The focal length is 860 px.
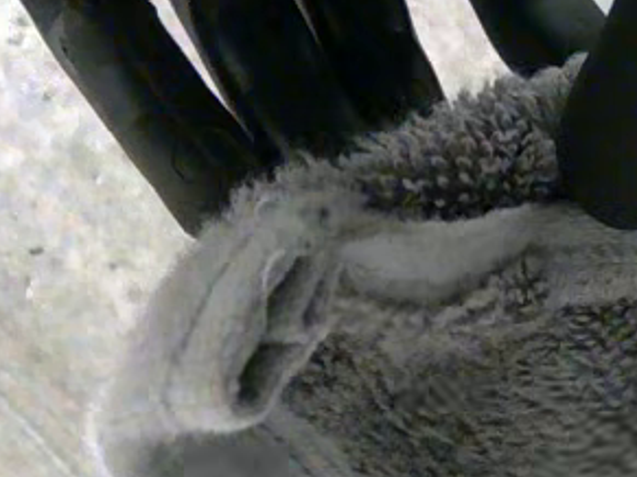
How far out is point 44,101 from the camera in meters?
0.708

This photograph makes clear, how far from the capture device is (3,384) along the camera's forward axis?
0.659 metres

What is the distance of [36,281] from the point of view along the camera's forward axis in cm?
68.3

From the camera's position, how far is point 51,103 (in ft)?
2.330

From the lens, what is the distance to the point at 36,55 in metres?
0.712

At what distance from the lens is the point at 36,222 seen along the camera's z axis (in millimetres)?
690

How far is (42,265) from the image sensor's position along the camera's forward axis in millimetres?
686
